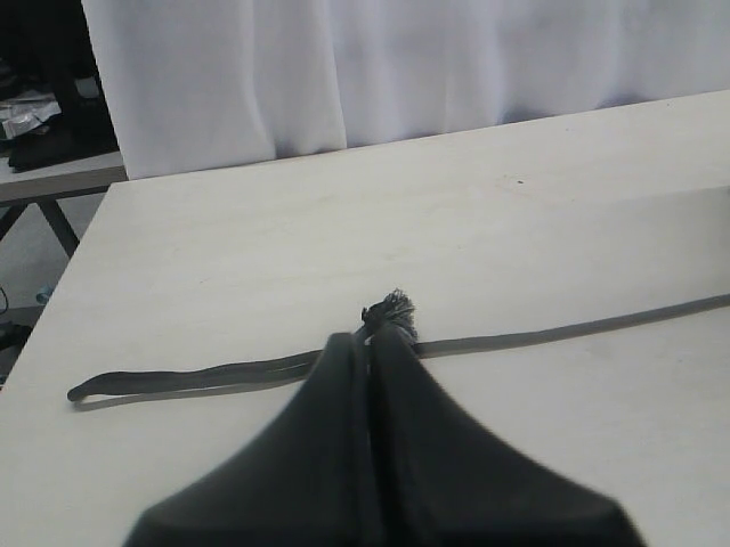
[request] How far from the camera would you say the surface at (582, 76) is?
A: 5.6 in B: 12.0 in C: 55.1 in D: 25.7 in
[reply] D
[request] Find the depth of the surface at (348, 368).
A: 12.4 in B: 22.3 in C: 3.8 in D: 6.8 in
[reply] C
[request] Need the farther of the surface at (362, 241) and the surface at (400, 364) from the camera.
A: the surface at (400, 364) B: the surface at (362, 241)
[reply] B
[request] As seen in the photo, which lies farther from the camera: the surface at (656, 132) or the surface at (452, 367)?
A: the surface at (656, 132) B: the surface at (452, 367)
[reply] A
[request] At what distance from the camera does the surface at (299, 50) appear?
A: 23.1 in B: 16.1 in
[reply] A
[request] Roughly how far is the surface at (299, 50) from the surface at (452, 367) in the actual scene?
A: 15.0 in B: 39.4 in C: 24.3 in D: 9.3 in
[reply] A
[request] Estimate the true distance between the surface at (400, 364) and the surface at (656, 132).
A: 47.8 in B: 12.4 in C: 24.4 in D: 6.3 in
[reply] C
